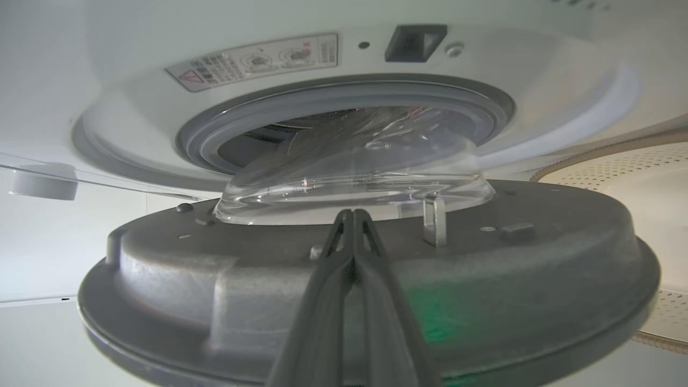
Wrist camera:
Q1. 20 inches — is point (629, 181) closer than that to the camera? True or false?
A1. true

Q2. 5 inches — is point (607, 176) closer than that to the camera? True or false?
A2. false

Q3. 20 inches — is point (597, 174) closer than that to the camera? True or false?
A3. true

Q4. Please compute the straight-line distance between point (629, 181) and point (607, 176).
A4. about 1.0 inches

